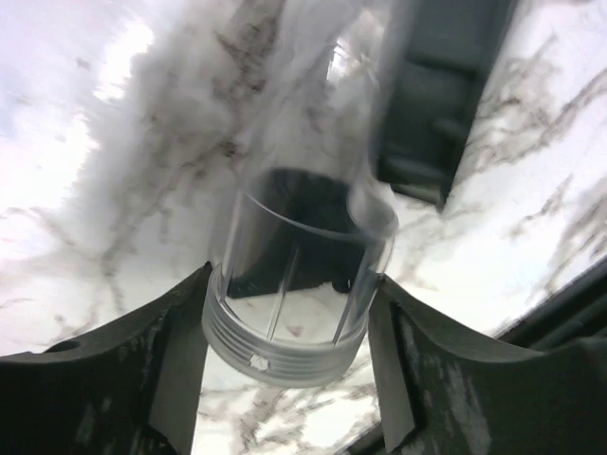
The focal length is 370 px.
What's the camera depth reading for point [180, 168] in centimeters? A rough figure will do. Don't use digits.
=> Thirteen centimetres.
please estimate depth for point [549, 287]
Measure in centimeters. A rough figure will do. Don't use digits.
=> Twenty centimetres.
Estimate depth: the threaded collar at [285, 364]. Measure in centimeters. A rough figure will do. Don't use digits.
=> Twelve centimetres.
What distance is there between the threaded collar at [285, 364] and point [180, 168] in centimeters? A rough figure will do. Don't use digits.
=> Eight centimetres.
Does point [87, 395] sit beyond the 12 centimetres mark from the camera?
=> No.
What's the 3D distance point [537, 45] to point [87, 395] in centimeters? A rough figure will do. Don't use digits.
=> Sixteen centimetres.
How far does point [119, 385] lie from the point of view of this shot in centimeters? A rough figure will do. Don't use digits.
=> Seven centimetres.
